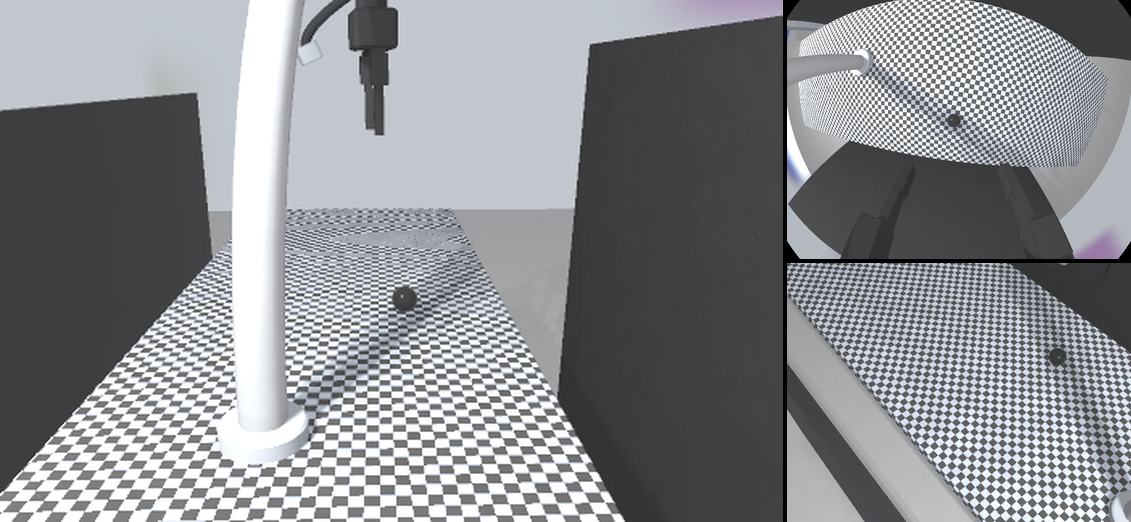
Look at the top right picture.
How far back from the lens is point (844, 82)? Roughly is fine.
317 millimetres.

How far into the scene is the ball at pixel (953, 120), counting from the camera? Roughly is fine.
347 millimetres.

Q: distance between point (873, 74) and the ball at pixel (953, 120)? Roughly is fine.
304 millimetres.

